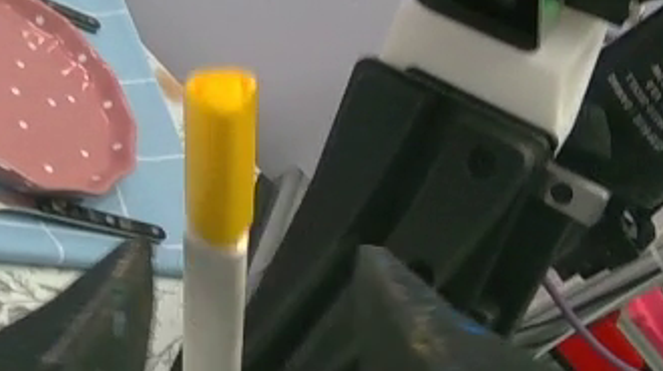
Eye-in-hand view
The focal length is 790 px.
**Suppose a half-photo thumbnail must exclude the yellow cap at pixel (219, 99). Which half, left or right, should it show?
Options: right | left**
right

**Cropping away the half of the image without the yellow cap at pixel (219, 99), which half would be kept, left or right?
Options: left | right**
left

